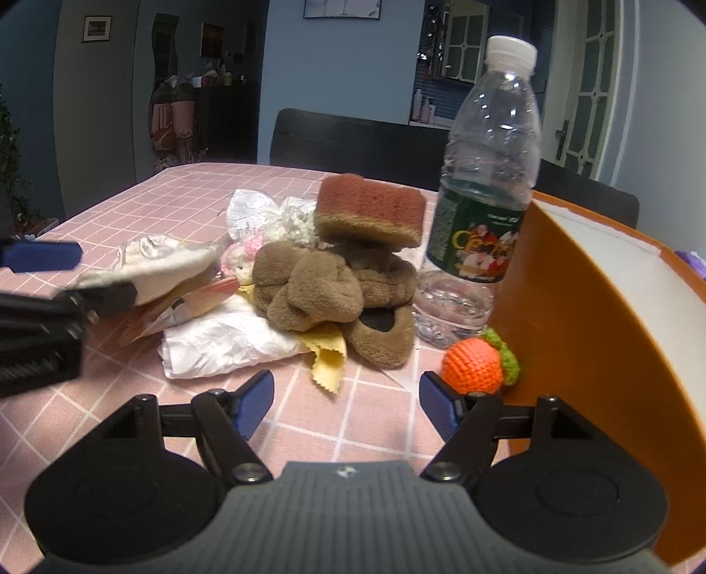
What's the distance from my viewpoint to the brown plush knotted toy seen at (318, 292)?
The depth is 182 mm.
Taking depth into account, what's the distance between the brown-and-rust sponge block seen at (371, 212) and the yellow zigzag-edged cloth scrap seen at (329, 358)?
Around 91 mm.
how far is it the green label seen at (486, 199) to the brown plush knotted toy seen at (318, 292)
It's about 112 mm.
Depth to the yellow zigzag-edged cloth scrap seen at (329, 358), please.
It's about 198 mm away.
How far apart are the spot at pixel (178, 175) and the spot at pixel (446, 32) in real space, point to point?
That's roughly 2181 mm.
